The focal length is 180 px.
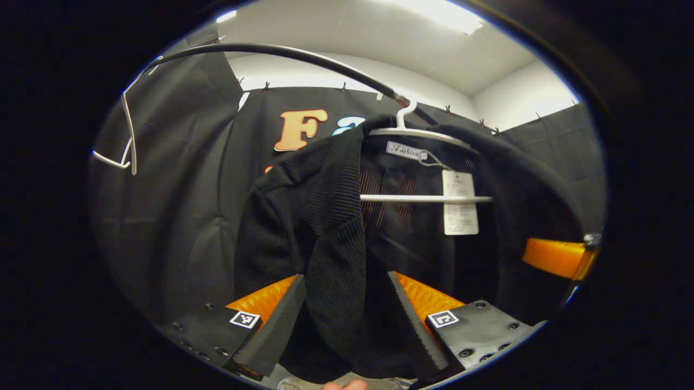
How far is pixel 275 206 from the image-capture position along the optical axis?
0.17 meters

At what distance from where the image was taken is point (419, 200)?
183 millimetres

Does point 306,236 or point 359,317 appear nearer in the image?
point 359,317

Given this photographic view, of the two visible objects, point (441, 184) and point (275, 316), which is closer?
point (275, 316)

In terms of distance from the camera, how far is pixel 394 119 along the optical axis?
0.21 m

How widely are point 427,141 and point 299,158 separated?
0.17 m

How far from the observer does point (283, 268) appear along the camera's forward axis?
0.15 metres

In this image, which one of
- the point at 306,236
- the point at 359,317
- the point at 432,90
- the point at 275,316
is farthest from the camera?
the point at 432,90

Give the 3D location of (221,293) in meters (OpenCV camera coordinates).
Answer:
(-0.651, 0.569, 0.589)

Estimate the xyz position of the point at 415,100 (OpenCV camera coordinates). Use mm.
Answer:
(107, -172, 215)

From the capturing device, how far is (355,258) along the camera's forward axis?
140 millimetres

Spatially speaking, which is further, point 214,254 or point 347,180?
point 214,254

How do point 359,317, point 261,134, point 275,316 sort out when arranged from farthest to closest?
1. point 261,134
2. point 359,317
3. point 275,316

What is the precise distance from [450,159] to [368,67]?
1994mm

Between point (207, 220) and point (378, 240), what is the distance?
904 mm

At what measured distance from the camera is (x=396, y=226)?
193 mm

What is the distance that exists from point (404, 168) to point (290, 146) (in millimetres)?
797

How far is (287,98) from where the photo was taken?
947mm

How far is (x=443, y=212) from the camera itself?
18.0cm

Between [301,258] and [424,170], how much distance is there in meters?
0.18

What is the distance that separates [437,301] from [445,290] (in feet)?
0.28

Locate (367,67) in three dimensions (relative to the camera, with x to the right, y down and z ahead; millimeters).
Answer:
(243, -1654, 1406)

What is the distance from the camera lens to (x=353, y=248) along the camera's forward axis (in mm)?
142
